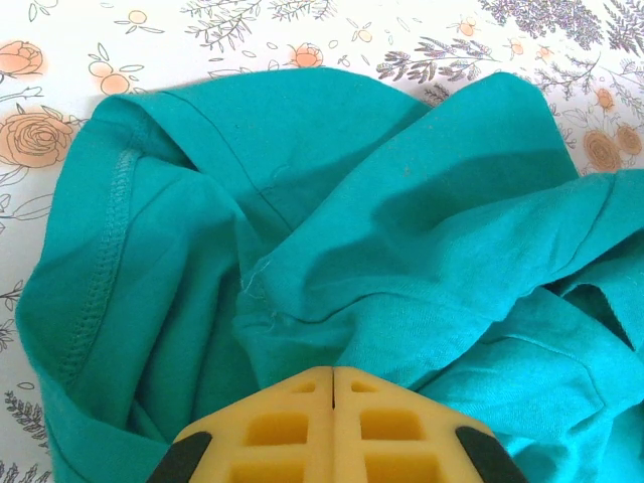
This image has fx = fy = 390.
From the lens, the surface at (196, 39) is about 20.6 centimeters away.
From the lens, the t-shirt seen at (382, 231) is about 16.5 centimeters away.
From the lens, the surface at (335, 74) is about 20.2 centimeters away.
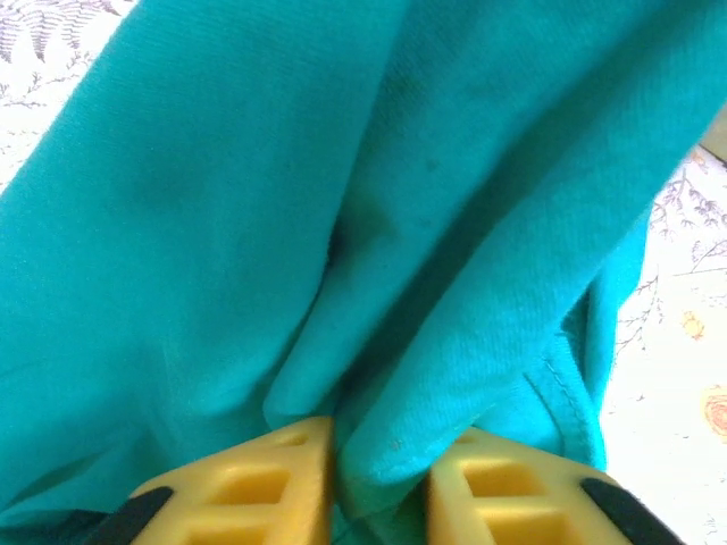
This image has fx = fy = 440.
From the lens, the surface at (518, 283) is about 6.2 centimeters away.
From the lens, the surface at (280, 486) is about 6.9 centimeters away.
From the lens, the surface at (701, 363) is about 26.2 centimeters away.
